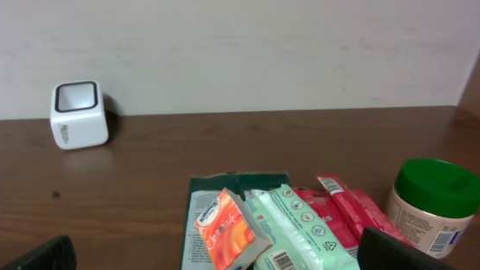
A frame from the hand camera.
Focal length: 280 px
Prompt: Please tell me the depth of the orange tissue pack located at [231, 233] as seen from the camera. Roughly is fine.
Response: Depth: 25 cm.

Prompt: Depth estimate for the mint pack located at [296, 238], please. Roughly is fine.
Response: The depth is 26 cm.

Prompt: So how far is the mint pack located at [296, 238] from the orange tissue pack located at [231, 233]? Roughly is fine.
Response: Looks like 6 cm.

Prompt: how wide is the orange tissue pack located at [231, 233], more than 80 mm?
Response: Nope.

